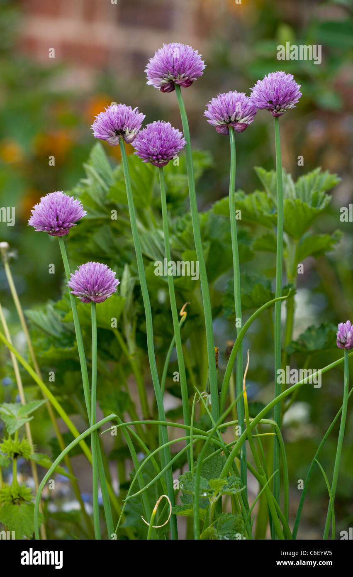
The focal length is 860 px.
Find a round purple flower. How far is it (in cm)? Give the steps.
Pixel: (174, 67)
Opposite edges: (147, 77), (200, 57)
Size in the image = √((200 − 147)² + (77 − 57)²) = 57 px
Actual size ≈ 3.3 cm
Depth = focal length × actual size / size in the image = 860 × 3.3 / 57 = 49.8 cm
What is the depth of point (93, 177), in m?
0.69
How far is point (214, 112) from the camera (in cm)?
51.4
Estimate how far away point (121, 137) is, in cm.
50.4
